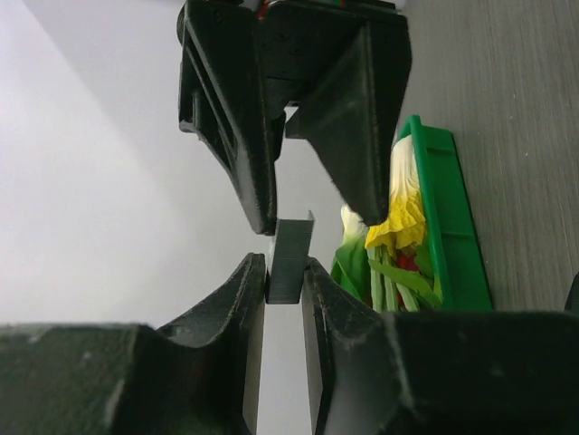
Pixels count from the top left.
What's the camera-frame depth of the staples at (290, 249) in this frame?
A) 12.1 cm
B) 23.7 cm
A
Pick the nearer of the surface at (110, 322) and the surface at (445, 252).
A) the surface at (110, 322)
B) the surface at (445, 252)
B
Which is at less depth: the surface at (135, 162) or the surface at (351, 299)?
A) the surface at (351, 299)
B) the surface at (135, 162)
A
